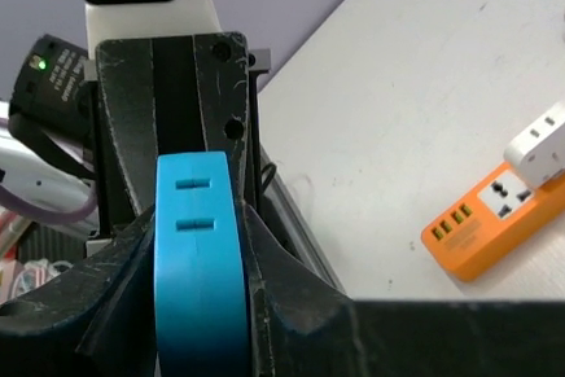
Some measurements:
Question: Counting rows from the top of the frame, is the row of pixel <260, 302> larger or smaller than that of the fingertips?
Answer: larger

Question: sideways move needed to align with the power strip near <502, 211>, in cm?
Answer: 24 to the right

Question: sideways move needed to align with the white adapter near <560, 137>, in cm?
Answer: 25 to the right

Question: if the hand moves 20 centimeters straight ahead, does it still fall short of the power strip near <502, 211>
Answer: no

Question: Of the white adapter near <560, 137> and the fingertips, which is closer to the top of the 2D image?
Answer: the white adapter near <560, 137>

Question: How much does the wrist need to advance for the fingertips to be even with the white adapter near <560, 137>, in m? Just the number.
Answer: 0.16

